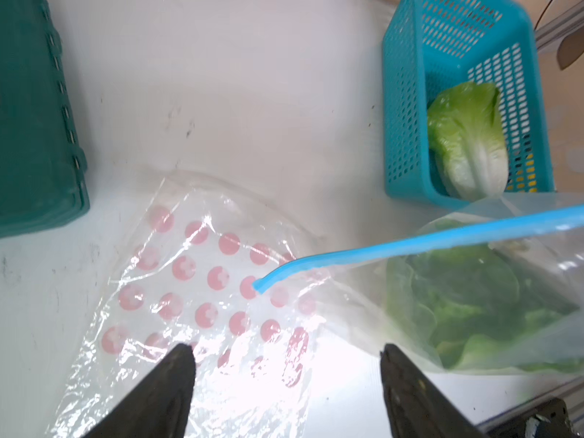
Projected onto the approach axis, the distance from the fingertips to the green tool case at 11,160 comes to 0.14 metres.
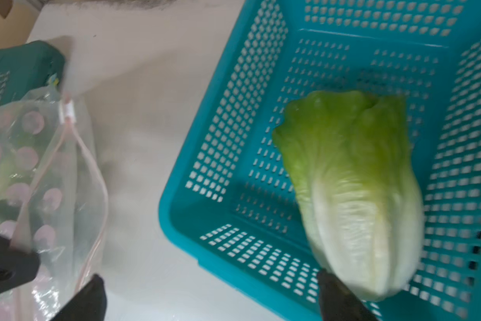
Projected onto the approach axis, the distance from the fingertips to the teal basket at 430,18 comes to 0.27 metres.
